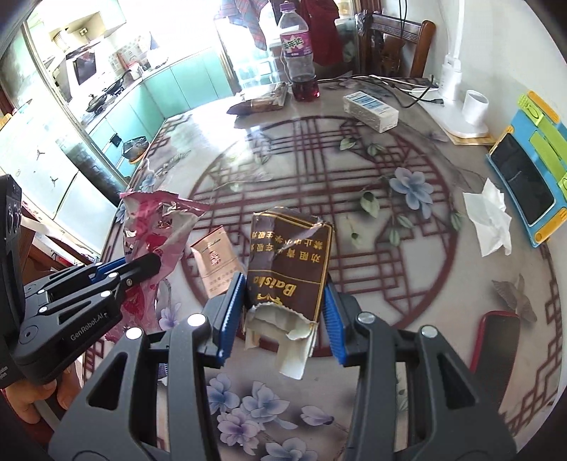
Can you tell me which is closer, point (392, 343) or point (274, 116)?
point (392, 343)

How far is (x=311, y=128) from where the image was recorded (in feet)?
1.317

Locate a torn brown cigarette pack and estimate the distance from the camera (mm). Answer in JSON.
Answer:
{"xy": [289, 270], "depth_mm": 110}

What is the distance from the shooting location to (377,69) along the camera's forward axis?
26.88 inches

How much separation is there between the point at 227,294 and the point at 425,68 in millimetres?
775

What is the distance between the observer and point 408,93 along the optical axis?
1.331 ft

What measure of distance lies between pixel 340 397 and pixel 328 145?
0.377m

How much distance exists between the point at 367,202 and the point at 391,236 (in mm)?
60

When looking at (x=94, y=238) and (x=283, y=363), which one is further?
(x=94, y=238)

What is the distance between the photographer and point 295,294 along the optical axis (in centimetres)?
10.6

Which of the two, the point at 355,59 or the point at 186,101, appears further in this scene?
the point at 186,101

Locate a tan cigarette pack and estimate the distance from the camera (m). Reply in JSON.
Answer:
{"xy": [213, 262], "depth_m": 0.260}

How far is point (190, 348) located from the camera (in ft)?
0.200

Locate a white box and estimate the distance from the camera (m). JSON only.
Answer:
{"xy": [370, 110], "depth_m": 0.345}

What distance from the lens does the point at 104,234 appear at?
1415mm

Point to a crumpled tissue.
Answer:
(491, 220)

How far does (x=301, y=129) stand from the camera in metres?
0.407

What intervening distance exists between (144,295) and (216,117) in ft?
1.667

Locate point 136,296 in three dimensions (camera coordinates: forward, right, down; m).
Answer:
(0.144, -0.121, 0.061)

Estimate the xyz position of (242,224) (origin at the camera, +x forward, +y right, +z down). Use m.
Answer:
(0.311, -0.057, 0.003)

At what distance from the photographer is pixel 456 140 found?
308 millimetres
